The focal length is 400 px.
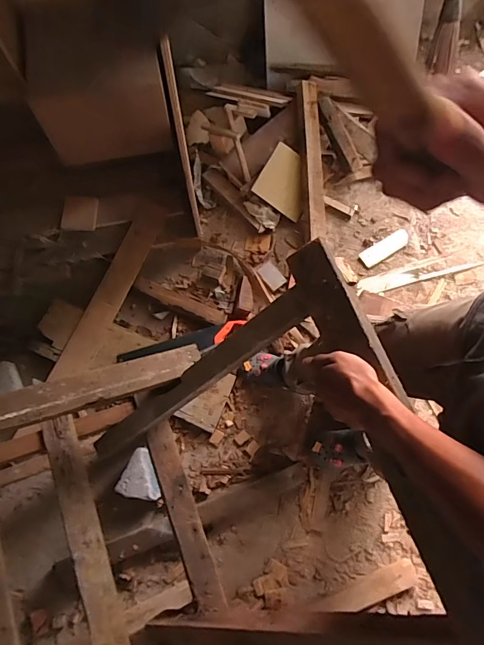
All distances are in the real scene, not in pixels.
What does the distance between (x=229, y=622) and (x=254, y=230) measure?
3.709 feet

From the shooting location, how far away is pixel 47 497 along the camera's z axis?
3.941 ft

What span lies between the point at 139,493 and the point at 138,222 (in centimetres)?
88.7

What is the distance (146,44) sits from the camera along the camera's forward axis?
1344mm

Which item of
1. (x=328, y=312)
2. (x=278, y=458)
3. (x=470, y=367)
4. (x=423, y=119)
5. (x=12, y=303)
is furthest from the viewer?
(x=12, y=303)

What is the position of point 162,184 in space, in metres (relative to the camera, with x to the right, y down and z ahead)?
(-0.284, -0.491, 1.420)

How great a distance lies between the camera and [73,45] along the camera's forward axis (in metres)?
1.287

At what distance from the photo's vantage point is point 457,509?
332 millimetres

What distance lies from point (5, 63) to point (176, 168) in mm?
604

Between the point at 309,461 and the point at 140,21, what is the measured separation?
1485 mm

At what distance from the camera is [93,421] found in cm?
84.4

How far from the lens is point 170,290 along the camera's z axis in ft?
4.404

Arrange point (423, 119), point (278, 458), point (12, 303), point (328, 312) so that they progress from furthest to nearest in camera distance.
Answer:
point (12, 303) → point (278, 458) → point (328, 312) → point (423, 119)

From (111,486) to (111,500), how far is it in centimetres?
4.0

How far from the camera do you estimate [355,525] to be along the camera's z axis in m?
1.158

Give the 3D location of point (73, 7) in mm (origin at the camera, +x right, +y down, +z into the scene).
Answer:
(-515, -959, 1212)

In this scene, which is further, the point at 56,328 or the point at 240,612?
the point at 56,328

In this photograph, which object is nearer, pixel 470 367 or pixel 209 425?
pixel 470 367

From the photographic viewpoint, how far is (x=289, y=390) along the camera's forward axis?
4.075ft

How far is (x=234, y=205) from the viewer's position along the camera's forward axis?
143.2cm

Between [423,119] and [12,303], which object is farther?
[12,303]

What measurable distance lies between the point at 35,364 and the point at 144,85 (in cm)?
105.8

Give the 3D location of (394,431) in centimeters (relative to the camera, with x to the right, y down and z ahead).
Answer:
(16.0, 11.5, 41.8)
